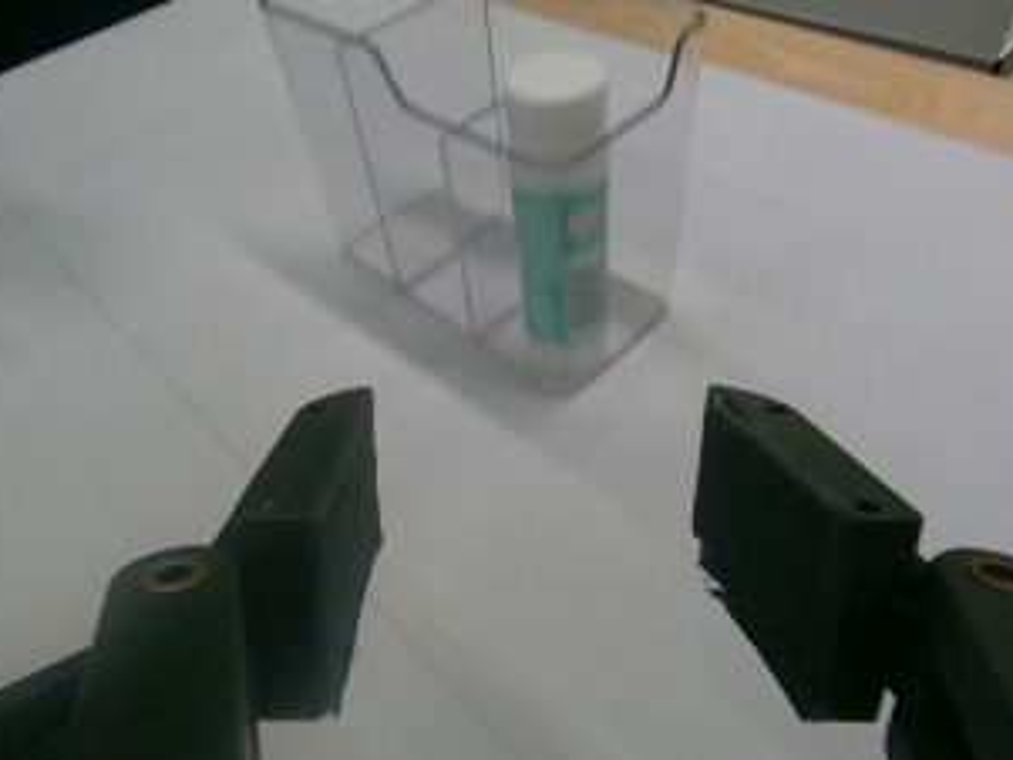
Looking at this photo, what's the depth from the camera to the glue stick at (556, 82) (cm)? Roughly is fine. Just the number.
21
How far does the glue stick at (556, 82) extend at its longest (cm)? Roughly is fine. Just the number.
9
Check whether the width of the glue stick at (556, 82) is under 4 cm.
Yes.
